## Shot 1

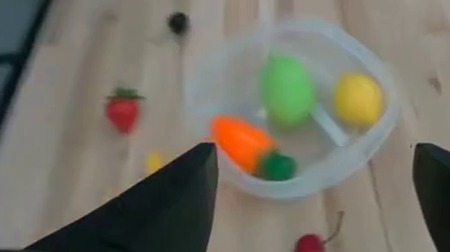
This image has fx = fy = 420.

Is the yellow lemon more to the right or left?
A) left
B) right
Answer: B)
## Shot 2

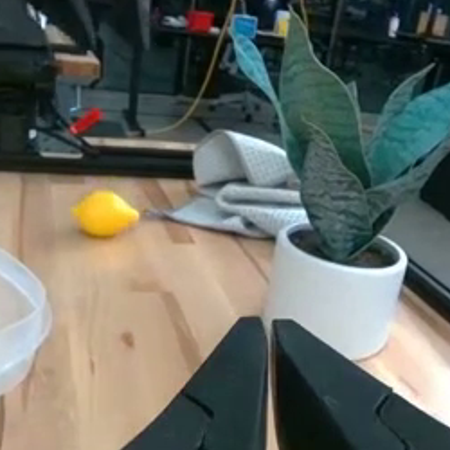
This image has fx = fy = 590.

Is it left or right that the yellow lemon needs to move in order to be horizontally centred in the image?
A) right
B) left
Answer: A)
